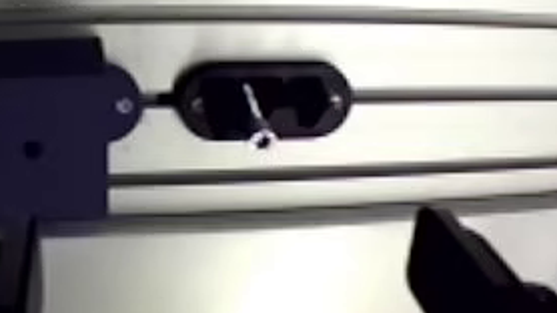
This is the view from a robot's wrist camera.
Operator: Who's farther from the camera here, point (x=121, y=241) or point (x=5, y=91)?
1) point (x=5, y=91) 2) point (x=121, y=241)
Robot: 2
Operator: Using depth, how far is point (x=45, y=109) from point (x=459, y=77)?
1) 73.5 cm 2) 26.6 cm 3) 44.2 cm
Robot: 2
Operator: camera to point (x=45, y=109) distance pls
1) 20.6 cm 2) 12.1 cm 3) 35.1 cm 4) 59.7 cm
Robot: 3
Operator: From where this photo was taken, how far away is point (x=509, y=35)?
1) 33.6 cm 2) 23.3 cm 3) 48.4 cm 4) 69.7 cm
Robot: 3
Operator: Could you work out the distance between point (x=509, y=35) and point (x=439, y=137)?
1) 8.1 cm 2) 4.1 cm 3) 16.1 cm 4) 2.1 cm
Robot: 1
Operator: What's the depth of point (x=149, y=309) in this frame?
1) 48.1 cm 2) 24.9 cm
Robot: 1
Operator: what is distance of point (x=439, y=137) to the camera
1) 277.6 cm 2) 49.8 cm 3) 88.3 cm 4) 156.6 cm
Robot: 2
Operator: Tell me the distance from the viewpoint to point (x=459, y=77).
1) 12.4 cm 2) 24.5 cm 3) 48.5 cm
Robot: 3
